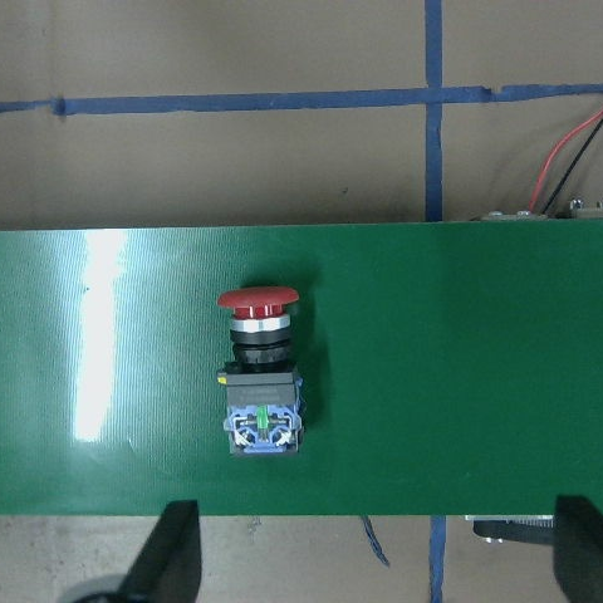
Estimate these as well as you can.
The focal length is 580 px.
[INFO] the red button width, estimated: 15 mm
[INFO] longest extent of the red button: 36 mm
